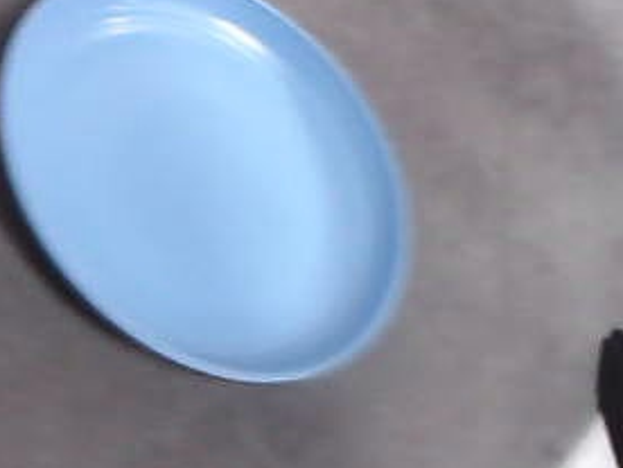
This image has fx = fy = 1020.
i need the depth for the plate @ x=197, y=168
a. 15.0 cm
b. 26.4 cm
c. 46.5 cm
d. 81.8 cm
c
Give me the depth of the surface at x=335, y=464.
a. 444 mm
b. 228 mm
a
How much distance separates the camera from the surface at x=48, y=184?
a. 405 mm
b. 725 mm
a
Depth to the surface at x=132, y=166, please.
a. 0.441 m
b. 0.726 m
a
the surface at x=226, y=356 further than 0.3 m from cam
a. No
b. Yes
b
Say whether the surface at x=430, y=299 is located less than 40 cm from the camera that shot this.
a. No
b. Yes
a
